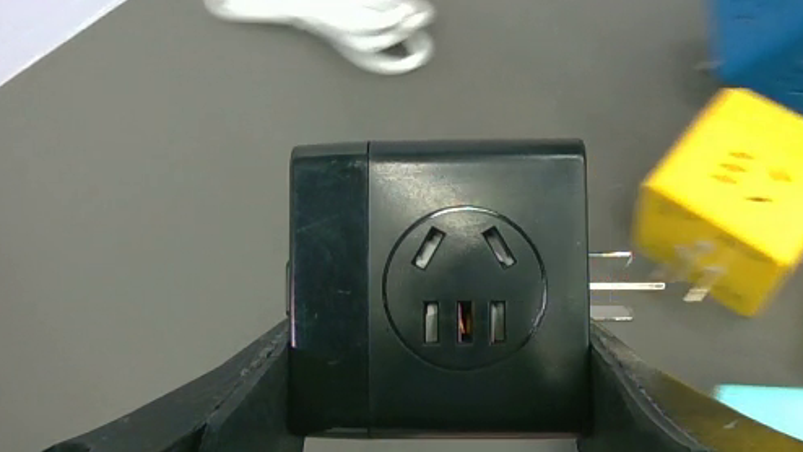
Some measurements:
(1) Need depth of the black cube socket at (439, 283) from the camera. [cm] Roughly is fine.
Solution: Around 12 cm.
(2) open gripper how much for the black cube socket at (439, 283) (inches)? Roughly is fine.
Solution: Around 2 in.
